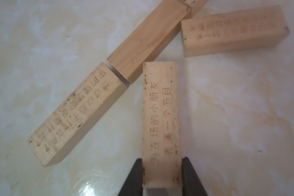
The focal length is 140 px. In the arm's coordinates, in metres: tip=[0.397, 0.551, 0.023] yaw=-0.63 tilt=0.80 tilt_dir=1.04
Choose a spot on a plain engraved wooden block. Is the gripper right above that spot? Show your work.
Plain engraved wooden block: at (161, 112)
Spot straight below the gripper: (160, 166)
Gap right in the picture ≈ 0.001 m
Gap up in the picture ≈ 0.032 m
Picture right, in the arm's axes = (cos(yaw), sin(yaw)) = (cos(-0.63), sin(-0.63)) = (0.808, -0.589)
Picture up, in the arm's axes = (-sin(yaw), cos(yaw)) = (0.589, 0.808)
Move = gap right * picture right + gap up * picture up = 0.001 * (0.808, -0.589) + 0.032 * (0.589, 0.808) = (0.020, 0.025) m
Target = tip + move = (0.397, 0.551) + (0.020, 0.025) = (0.417, 0.576) m
Length of the move = sqrt(0.020^2 + 0.025^2) = 0.032 m
Lined up (within 0.02 m)? 0.032 >= 0.02, so no
